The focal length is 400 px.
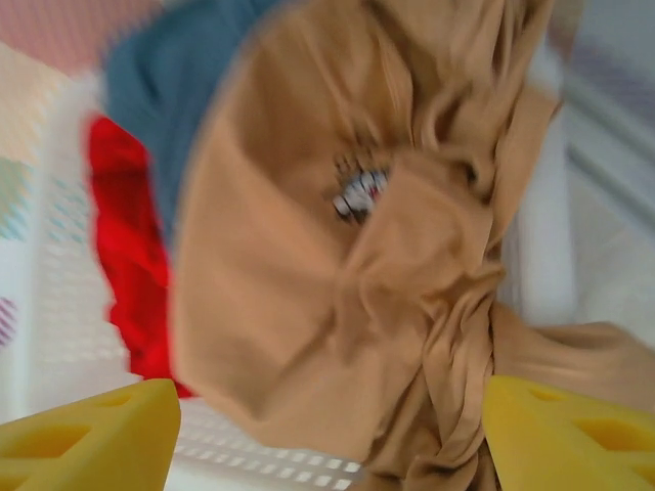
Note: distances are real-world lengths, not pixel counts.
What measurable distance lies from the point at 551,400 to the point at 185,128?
227 millimetres

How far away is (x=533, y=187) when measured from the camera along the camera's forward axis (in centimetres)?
18.9

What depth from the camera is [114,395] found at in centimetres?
8.1

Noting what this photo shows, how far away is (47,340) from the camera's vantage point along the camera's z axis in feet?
0.970

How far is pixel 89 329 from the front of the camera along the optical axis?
313 millimetres

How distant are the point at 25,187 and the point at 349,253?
0.331 metres

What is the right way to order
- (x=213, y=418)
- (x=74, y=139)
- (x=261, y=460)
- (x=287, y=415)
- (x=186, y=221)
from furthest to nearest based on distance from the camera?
(x=74, y=139) → (x=213, y=418) → (x=261, y=460) → (x=186, y=221) → (x=287, y=415)

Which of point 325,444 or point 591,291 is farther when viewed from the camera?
point 591,291

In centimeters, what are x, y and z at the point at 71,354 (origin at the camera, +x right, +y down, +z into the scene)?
(-19.1, 8.2, 30.3)

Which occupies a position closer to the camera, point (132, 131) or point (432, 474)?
point (432, 474)

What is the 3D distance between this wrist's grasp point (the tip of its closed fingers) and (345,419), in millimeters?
92

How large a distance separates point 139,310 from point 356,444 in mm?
204

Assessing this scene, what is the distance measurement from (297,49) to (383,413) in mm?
172

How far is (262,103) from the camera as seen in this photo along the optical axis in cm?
18.8

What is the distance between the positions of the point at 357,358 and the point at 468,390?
4.9 centimetres

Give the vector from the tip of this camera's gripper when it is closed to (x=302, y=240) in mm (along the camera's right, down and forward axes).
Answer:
(-11, -38, 88)

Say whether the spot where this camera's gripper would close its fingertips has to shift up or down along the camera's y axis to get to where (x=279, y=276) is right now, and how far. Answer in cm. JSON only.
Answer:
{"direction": "up", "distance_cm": 2.1}

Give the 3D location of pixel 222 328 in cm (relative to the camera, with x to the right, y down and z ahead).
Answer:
(-4.7, 3.9, 19.0)

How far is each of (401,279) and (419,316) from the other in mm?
19

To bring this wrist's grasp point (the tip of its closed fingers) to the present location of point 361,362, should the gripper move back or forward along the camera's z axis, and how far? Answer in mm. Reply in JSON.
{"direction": "forward", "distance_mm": 81}

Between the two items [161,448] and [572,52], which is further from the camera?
[572,52]

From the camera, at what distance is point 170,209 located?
24.6cm

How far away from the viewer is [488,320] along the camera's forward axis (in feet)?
0.597

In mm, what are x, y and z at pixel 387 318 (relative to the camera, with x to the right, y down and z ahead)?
(29, 32, 179)

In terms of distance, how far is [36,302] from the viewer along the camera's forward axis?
0.295 m

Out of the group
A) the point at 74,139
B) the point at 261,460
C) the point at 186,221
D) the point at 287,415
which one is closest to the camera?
the point at 287,415

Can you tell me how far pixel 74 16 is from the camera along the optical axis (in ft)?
0.924
